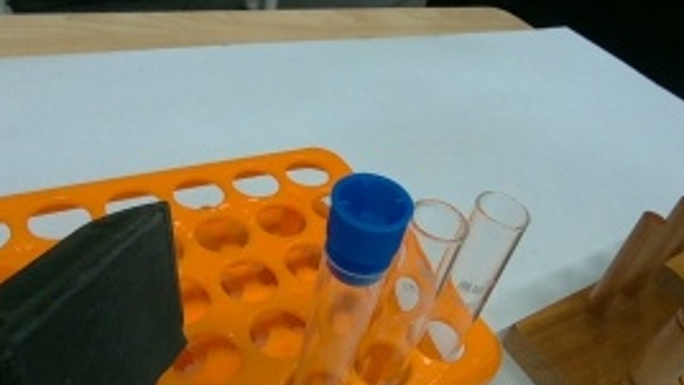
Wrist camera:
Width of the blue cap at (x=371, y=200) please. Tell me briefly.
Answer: The blue cap at (x=371, y=200) is approximately 1.4 centimetres in width.
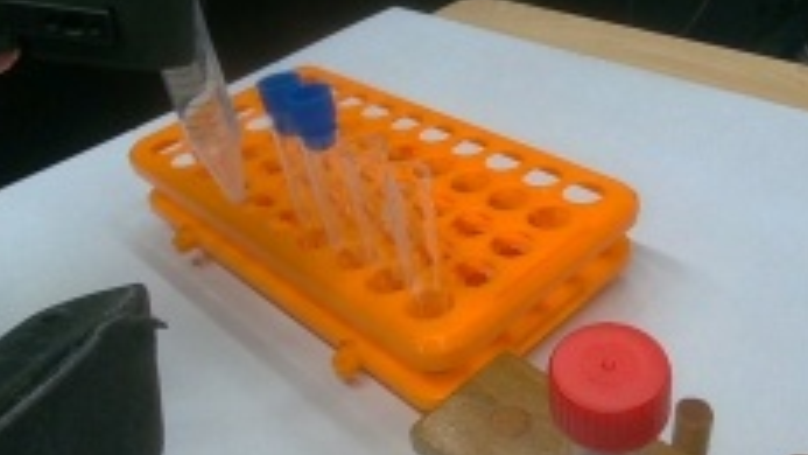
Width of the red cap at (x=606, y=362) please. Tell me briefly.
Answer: The red cap at (x=606, y=362) is approximately 1.9 centimetres in width.
